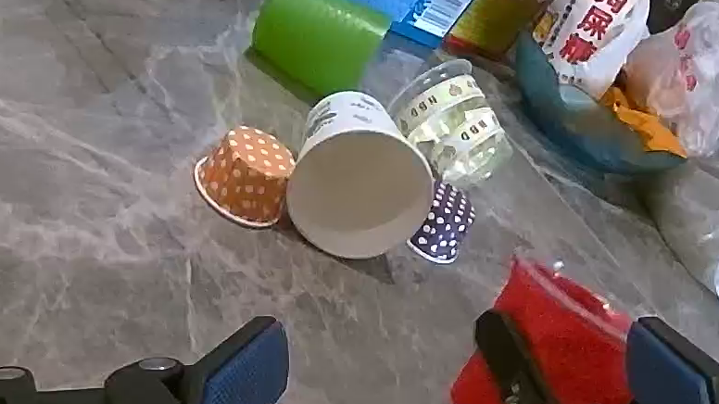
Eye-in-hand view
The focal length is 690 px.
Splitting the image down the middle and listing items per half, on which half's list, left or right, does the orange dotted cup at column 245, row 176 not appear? right
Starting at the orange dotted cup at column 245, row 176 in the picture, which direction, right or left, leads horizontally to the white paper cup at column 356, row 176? right
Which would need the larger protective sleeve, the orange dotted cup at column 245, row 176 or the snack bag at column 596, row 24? the snack bag
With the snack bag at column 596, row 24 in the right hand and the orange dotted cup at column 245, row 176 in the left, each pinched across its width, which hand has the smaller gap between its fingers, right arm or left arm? left arm
